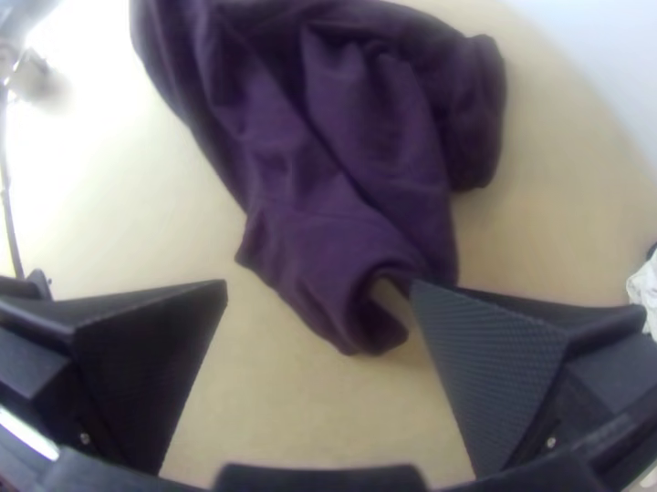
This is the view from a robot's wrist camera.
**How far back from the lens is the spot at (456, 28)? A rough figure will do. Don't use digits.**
thirty centimetres

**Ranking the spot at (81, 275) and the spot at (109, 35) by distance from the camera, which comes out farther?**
the spot at (109, 35)

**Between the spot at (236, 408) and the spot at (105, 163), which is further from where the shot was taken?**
the spot at (105, 163)

